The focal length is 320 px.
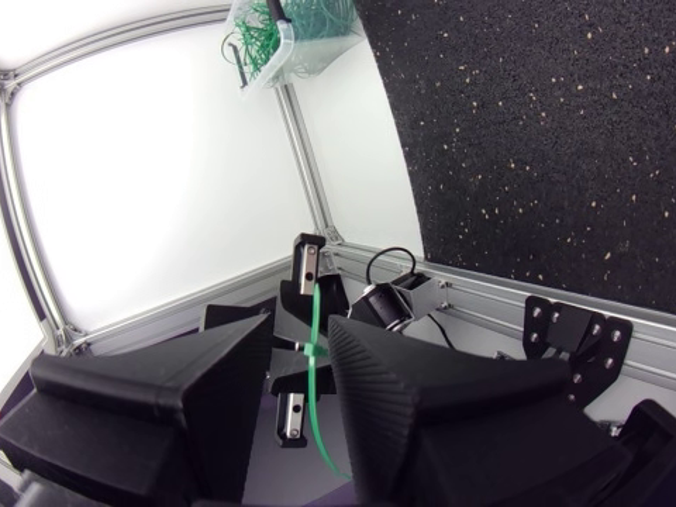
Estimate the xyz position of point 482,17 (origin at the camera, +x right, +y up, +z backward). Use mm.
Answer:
(181, 273, -274)

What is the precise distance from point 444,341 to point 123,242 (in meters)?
0.748

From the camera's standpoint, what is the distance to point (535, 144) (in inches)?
11.92

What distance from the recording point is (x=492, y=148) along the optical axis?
0.360 m

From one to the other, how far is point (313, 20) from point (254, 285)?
599 mm

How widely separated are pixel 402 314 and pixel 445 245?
0.443ft

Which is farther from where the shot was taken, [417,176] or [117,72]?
[117,72]

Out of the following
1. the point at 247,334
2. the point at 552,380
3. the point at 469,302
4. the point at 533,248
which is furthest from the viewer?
the point at 469,302

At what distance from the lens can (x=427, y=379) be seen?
0.049 meters

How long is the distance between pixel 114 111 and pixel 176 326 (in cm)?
54.6

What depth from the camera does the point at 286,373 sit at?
0.182m

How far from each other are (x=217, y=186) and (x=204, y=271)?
0.212 m

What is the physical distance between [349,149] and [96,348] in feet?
2.486

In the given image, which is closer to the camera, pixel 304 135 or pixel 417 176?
pixel 417 176

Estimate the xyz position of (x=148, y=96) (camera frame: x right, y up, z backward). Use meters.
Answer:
(-0.450, 0.379, -0.606)

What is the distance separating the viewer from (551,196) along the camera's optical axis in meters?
0.312

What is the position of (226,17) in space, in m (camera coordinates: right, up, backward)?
(-0.276, 0.615, -0.629)

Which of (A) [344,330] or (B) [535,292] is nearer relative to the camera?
(A) [344,330]

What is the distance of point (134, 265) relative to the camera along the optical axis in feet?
2.147

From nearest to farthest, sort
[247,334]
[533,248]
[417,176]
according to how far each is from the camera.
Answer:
[247,334] → [533,248] → [417,176]

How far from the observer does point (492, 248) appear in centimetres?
42.2

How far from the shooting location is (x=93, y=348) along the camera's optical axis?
580 millimetres

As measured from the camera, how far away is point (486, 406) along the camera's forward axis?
4.2 centimetres
